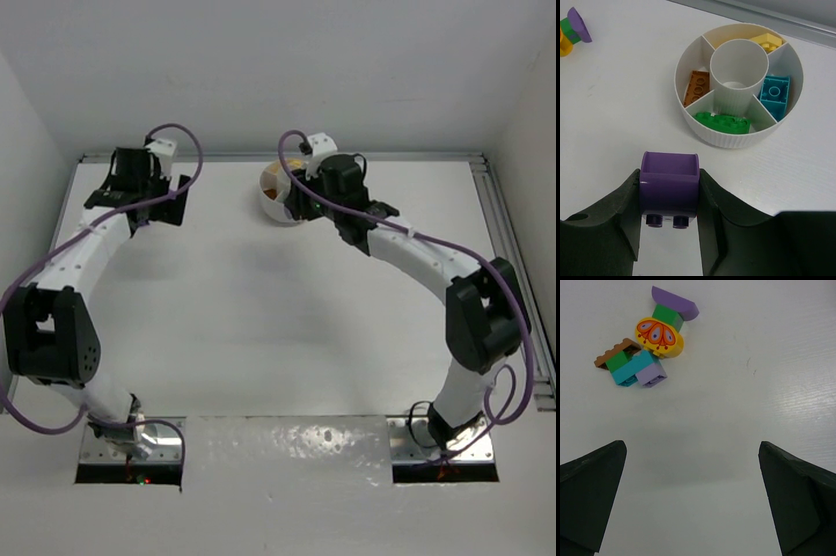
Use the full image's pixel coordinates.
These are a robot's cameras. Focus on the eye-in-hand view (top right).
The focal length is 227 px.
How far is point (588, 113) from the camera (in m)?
0.392
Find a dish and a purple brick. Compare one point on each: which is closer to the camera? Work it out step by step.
Dish: pixel (738, 143), depth ~ 27.2 cm
Purple brick: pixel (669, 185), depth ~ 12.2 cm
Compare the depths: 12.2 < 27.2
Closer to the camera: purple brick
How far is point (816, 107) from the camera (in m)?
0.331
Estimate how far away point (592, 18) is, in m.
0.450
